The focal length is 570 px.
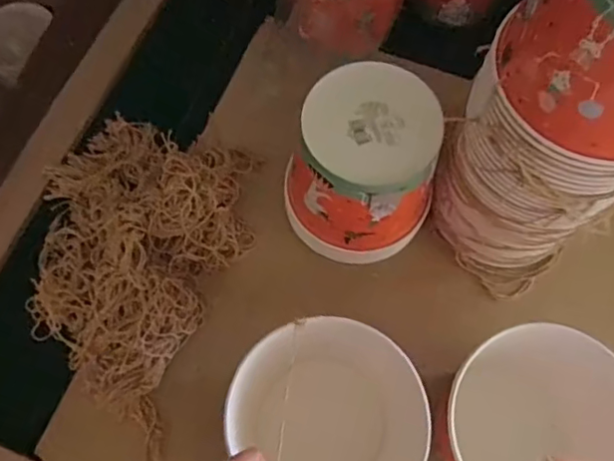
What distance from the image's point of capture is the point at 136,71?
0.721 meters

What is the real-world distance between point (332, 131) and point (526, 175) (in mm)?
172

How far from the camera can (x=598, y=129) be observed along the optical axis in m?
0.388

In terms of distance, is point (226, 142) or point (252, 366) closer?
point (252, 366)

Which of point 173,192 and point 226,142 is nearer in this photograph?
point 173,192

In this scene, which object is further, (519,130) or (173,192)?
(173,192)

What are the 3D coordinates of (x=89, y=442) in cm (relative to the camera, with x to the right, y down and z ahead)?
(-21.9, 21.3, 57.1)

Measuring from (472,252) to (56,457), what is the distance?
474 mm

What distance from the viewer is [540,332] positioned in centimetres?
48.7

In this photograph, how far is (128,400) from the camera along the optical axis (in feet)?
1.905

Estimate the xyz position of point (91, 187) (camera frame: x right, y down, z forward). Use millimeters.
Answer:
(-243, -49, 639)

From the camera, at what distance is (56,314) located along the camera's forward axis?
578 millimetres

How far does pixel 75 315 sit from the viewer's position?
584 millimetres

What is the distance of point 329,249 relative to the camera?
0.635 meters

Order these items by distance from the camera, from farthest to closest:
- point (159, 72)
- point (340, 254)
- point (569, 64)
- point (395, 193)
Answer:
point (159, 72) > point (340, 254) > point (395, 193) > point (569, 64)

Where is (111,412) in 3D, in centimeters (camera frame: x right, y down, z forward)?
(-19.9, 18.5, 57.6)

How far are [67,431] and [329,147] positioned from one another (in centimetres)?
38.4

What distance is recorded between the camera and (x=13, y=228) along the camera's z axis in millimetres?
642

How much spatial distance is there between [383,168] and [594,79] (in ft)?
0.626

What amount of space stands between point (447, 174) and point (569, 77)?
0.708 ft

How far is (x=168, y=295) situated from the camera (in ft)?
1.858

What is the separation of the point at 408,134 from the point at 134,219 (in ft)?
0.949

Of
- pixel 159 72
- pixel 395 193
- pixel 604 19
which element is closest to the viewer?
pixel 604 19
